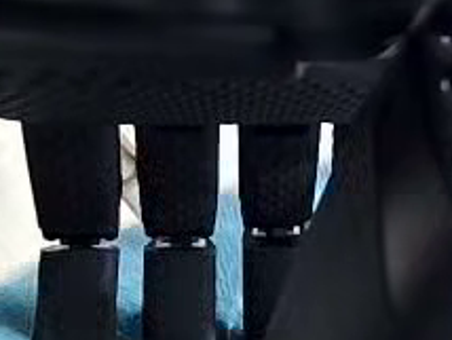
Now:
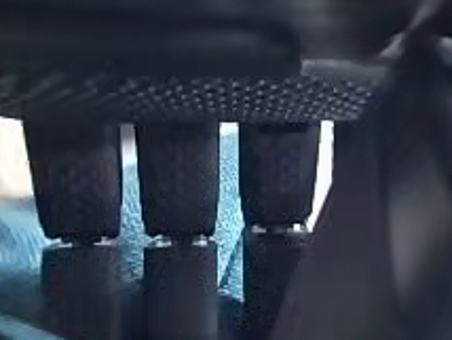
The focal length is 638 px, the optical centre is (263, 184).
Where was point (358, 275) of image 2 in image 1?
on the gripper
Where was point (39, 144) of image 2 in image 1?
on the gripper
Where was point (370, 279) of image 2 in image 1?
on the gripper
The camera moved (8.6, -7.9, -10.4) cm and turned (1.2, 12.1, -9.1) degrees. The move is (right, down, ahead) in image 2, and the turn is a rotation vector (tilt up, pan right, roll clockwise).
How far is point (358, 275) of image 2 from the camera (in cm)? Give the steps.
Match in image 1: it moves with the camera, so can't triangulate
Estimated depth ~ 6.3 cm
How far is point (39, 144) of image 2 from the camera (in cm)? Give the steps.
Match in image 1: it moves with the camera, so can't triangulate
Estimated depth ~ 10.9 cm
